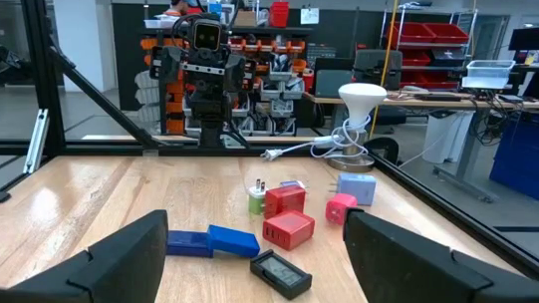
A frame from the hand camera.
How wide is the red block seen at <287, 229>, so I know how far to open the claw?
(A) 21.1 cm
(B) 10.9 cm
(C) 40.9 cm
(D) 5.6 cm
D
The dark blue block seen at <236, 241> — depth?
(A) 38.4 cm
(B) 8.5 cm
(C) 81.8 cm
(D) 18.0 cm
A
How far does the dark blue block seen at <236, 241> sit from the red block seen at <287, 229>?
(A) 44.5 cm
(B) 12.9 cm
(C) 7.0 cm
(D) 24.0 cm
C
